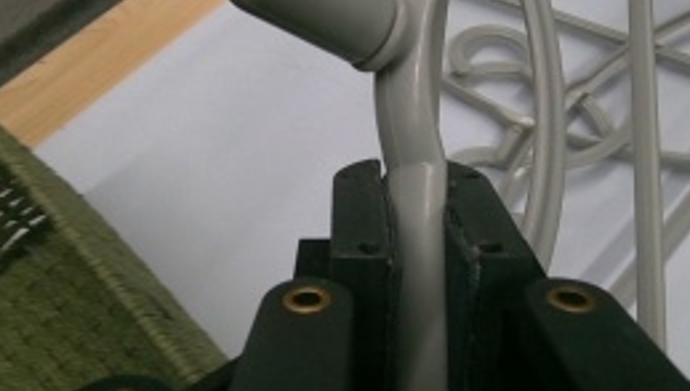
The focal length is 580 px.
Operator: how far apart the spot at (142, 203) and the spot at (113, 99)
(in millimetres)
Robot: 94 millimetres
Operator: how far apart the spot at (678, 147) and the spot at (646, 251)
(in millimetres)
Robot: 81 millimetres
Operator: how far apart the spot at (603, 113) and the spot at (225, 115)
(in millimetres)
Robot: 254 millimetres
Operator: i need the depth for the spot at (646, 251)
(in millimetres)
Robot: That's 330 millimetres.
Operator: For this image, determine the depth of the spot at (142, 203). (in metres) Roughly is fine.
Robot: Close to 0.38 metres.
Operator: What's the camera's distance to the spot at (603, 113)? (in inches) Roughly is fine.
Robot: 15 inches.
